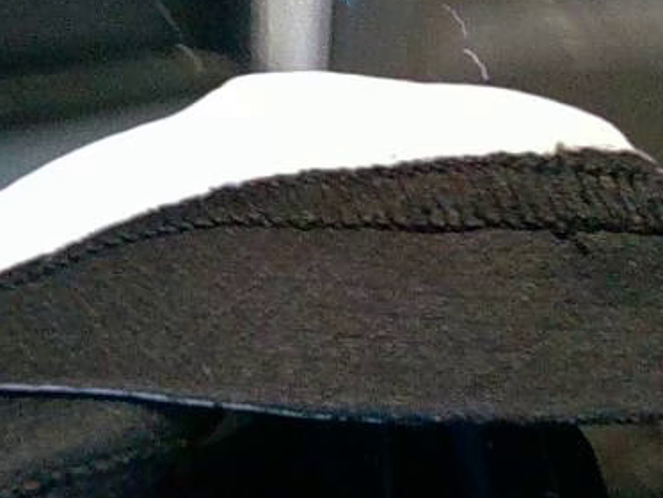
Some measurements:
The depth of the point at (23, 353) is 0.067 m.
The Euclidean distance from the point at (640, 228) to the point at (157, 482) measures 0.051 m.
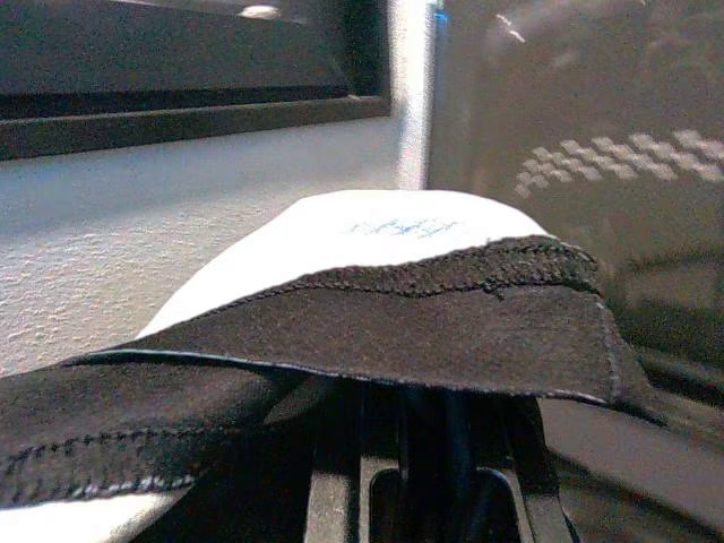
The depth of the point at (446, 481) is 0.070 m.
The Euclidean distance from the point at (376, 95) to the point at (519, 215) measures 0.434 m.
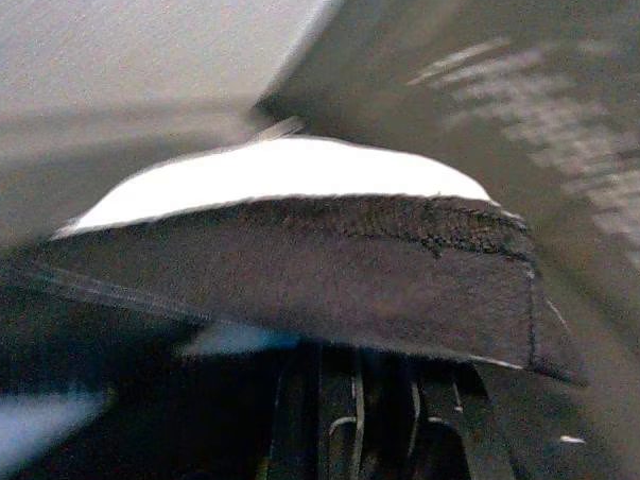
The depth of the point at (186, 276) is 0.069 m.
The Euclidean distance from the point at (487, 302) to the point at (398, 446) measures 0.028 m.
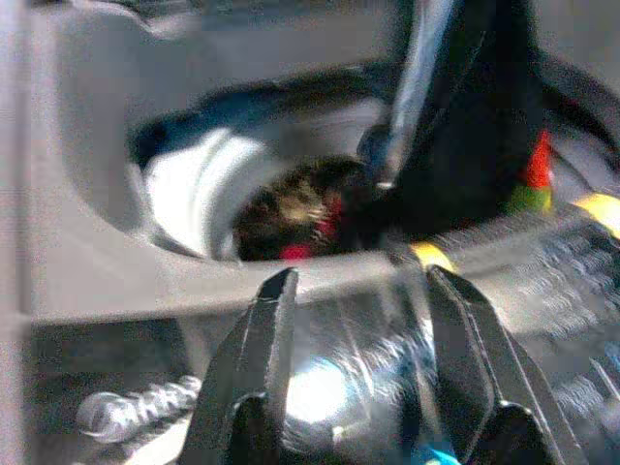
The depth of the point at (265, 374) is 0.070 m.
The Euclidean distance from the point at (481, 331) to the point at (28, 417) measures 0.107 m.
